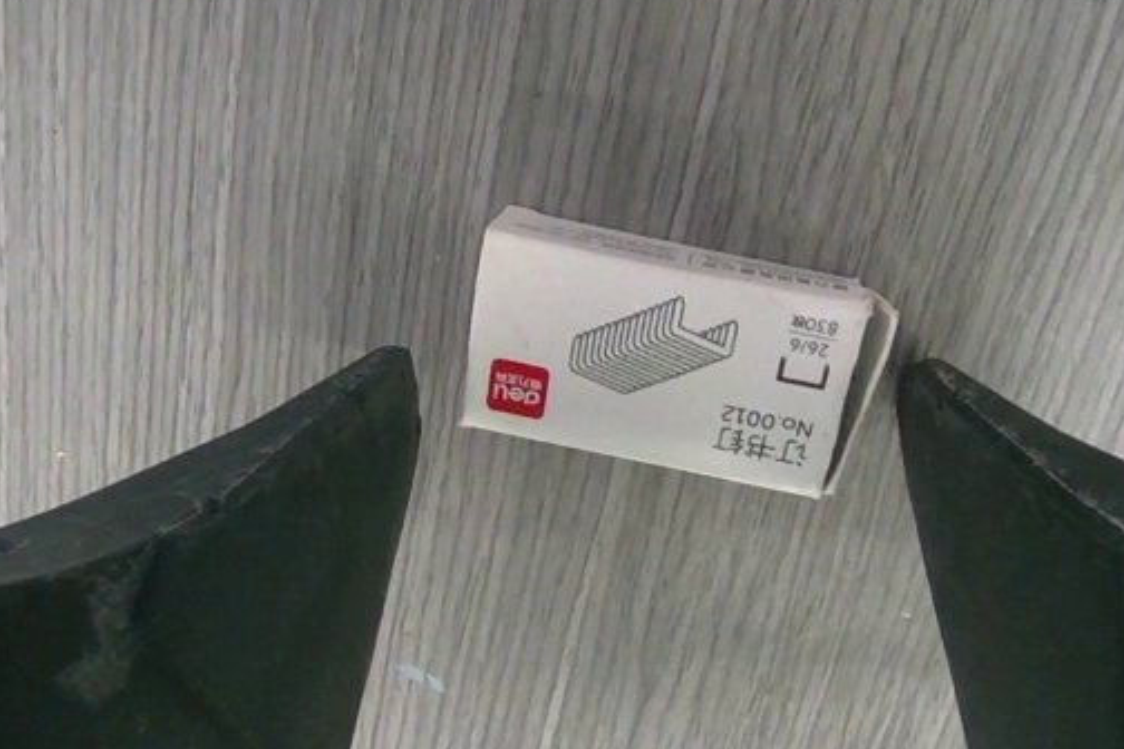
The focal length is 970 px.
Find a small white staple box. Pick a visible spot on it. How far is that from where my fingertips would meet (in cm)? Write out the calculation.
Where the fingertips would meet: pixel (655, 381), depth ≈ 14.9 cm
Small white staple box: pixel (676, 357), depth ≈ 13.6 cm
Forward = object depth − fingertip depth = 13.6 − 14.9 = -1.3 cm
Right of the fingertips ≈ 0.3 cm
Down from the fingertips ≈ -0.5 cm
Total distance = √(forward² + right² + down²) = √((-1.3)² + 0.3² + (-0.5)²) = 1.4 cm
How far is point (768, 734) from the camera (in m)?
0.172
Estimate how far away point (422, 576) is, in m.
0.168
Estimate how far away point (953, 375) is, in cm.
13.4
